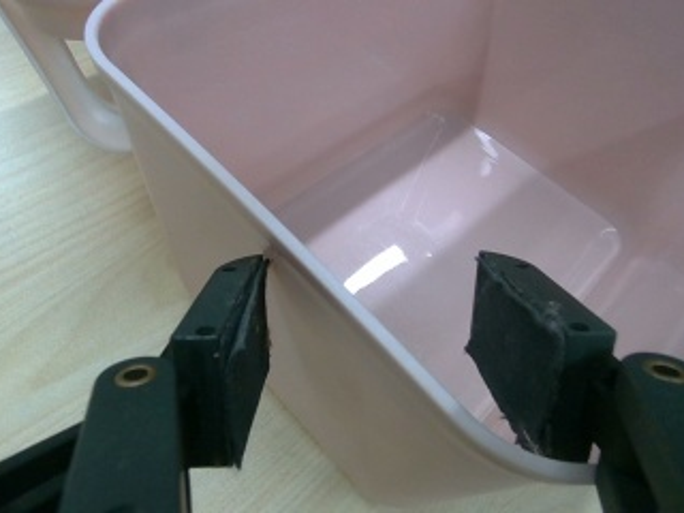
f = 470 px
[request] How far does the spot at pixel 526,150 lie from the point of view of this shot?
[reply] 28.8 cm.
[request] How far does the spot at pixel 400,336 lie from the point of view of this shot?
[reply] 21.8 cm.
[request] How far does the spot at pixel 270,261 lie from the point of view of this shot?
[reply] 9.2 cm.
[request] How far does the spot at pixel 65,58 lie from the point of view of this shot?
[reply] 16.7 cm.
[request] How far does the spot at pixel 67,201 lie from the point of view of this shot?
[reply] 23.5 cm.
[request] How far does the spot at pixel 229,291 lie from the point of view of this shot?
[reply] 8.0 cm.
